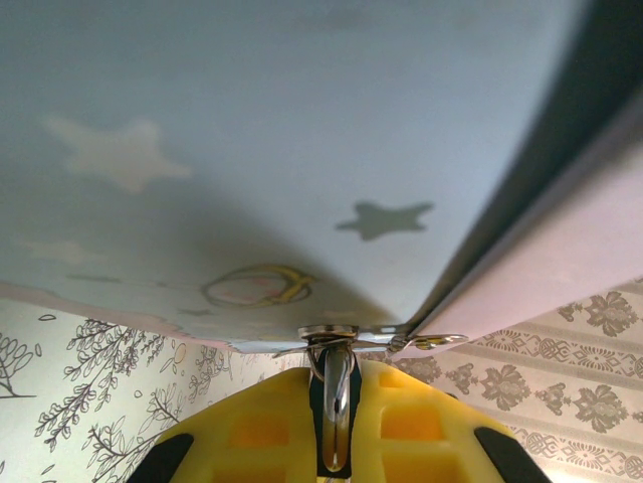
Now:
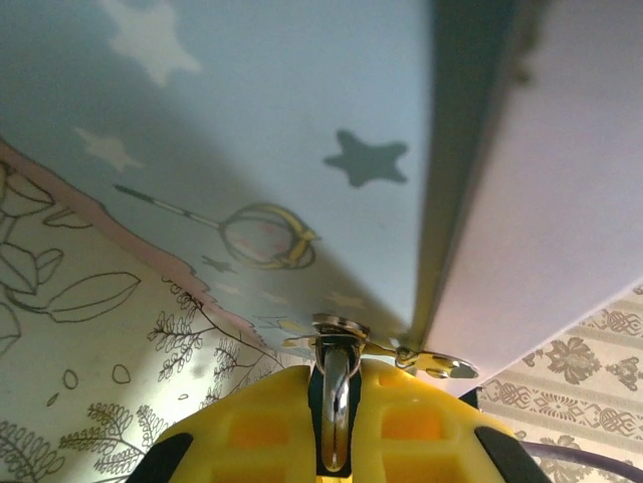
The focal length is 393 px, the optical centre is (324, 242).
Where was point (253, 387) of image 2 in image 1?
on the gripper
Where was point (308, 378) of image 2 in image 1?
on the gripper
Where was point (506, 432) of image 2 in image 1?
on the gripper
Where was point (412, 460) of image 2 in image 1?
on the gripper
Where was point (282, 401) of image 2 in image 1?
on the gripper
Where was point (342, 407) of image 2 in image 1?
moved
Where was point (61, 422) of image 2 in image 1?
out of view
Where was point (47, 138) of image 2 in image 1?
out of view
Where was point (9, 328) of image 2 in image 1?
out of view
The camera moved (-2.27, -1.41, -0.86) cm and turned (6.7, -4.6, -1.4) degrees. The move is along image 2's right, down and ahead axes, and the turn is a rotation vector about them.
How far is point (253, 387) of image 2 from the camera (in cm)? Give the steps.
In image 1: it moves with the camera, so can't triangulate
Estimated depth ≈ 7.9 cm
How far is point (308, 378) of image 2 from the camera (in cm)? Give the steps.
In image 1: it moves with the camera, so can't triangulate
Estimated depth ≈ 8.3 cm
